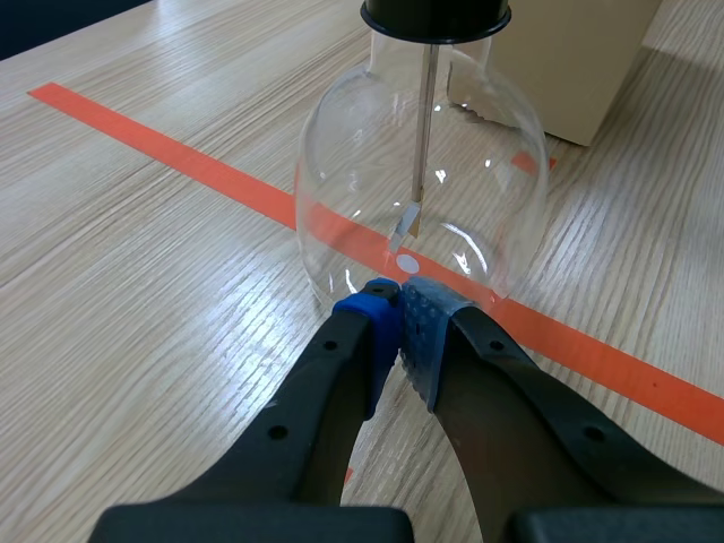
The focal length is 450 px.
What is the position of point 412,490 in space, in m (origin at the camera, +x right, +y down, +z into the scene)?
(0.016, 0.072, 0.151)

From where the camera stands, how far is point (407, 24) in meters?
0.110

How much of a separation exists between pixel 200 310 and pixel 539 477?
158mm

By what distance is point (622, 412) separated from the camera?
16.8 centimetres

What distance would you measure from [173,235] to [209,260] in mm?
28

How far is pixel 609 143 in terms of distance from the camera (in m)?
0.277

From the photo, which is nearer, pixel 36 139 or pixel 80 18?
pixel 36 139

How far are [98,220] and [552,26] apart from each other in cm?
26.4

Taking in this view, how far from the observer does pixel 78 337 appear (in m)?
0.188

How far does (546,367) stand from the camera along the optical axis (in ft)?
0.591

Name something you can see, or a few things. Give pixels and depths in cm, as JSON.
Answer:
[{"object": "flask", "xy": [420, 192], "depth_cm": 13.8}, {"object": "small foil leaf", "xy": [405, 222], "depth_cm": 14.7}]

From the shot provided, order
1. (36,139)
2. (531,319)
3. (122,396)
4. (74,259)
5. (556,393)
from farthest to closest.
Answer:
(36,139), (74,259), (531,319), (122,396), (556,393)

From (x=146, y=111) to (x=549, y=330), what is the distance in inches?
11.22

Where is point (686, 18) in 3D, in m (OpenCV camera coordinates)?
(0.288, -0.235, 0.395)

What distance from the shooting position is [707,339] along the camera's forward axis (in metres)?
0.188

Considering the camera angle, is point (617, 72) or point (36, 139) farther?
point (36, 139)

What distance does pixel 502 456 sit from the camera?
92 millimetres

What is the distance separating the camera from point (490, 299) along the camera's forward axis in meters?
0.194
